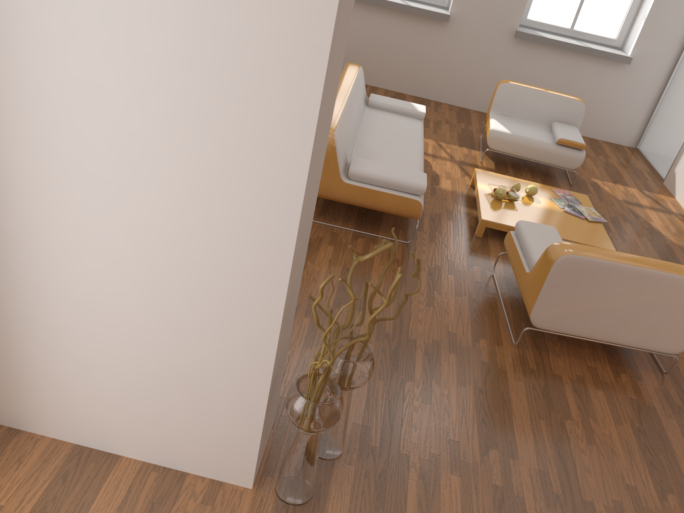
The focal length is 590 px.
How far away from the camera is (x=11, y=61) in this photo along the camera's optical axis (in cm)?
152

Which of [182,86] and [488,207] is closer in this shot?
[182,86]

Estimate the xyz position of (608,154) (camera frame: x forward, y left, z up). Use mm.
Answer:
(6809, -3067, 1171)

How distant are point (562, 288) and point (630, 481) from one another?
0.95m

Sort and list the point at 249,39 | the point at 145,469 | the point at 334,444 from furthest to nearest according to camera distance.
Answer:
the point at 334,444, the point at 145,469, the point at 249,39

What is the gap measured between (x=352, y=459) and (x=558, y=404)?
1180mm

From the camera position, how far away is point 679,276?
300cm

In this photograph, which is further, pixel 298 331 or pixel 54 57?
pixel 298 331

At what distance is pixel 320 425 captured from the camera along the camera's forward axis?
1.95 m

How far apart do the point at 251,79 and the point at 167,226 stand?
0.51 meters

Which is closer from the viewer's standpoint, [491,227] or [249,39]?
[249,39]

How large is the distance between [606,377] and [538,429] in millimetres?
695

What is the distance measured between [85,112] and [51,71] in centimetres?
13

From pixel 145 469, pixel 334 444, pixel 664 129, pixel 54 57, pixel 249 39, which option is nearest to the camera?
pixel 249 39

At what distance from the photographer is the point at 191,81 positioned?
1.48m

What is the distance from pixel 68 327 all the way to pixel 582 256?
2358mm

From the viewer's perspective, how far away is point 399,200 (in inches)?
155

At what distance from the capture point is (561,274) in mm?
3028

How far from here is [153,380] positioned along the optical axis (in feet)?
6.65

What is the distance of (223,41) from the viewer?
142 cm

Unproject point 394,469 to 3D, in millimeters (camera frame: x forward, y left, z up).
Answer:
(2449, -217, -880)

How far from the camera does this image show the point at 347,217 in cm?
425

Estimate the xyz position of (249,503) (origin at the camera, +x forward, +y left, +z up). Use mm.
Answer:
(2187, 342, -914)
